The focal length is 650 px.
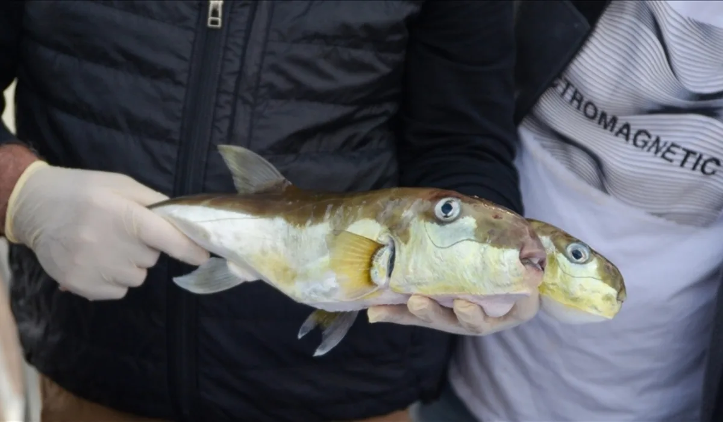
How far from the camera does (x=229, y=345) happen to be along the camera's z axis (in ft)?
2.63

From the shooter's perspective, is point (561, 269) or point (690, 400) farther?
point (690, 400)

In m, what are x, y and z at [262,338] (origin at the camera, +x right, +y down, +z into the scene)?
(-0.12, 0.16, 0.82)

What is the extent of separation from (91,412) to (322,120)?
1.64ft

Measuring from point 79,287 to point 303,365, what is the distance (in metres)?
0.29

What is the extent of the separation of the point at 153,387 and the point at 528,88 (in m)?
0.63

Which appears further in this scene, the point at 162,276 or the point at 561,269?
the point at 162,276

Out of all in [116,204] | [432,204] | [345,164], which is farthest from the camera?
[345,164]

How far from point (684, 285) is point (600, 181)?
168 mm

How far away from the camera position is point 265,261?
0.63 metres

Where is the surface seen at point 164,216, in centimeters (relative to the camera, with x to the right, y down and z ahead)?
(-20, 1, 67)

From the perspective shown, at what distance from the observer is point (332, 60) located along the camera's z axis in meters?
0.79

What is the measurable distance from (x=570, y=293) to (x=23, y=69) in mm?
692

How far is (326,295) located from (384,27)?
36 cm

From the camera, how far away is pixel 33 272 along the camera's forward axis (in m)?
0.85

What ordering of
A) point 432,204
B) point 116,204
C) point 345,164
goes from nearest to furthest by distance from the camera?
point 432,204, point 116,204, point 345,164

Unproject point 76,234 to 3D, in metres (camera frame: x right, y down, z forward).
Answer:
(-0.31, 0.02, 0.70)

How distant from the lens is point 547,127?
90 cm

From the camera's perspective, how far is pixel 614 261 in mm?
847

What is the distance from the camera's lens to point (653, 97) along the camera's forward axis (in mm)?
806

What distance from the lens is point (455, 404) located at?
1051mm

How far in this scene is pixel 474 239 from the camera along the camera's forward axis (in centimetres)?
55

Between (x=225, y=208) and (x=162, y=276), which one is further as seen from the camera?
(x=162, y=276)
